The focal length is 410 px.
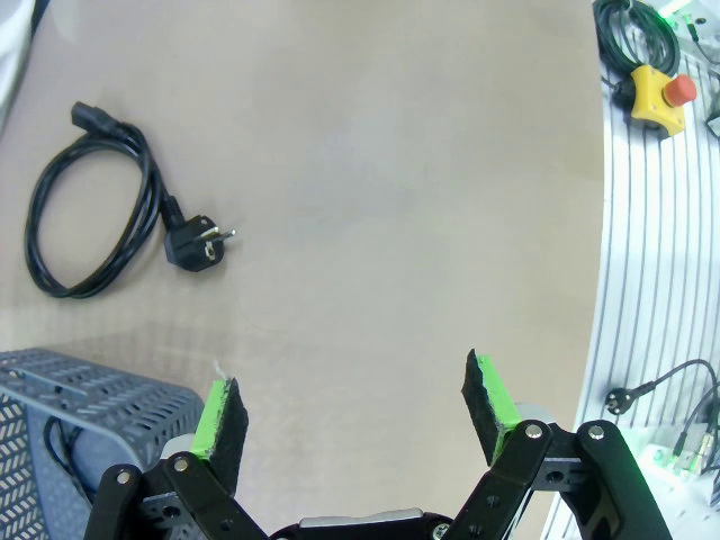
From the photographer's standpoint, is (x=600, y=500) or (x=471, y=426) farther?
(x=471, y=426)

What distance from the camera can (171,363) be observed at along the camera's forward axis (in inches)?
11.67

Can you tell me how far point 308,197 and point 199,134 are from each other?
106mm

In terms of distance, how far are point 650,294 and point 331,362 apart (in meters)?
0.435

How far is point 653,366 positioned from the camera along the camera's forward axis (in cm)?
44.6

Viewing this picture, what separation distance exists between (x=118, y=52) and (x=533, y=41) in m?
0.382

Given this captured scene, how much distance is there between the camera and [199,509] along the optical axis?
0.072 metres

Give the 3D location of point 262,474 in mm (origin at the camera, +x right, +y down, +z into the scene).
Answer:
(-79, 160, 296)

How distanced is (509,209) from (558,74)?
0.139 metres

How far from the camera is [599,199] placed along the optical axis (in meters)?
0.300

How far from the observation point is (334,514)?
0.297 meters

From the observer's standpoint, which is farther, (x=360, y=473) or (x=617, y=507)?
(x=360, y=473)

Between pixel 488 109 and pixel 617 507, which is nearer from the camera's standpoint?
pixel 617 507

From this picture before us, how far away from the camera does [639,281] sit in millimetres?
447

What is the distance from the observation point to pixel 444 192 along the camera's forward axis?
11.75 inches

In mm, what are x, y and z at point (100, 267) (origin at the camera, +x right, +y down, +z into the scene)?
(-203, -7, 273)

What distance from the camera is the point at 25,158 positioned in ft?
0.961

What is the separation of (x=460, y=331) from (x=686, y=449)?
1.422 ft

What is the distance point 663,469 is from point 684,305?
22.9 centimetres

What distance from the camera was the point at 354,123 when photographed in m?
0.297

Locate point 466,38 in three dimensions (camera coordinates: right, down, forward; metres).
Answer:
(0.089, -0.201, 0.299)
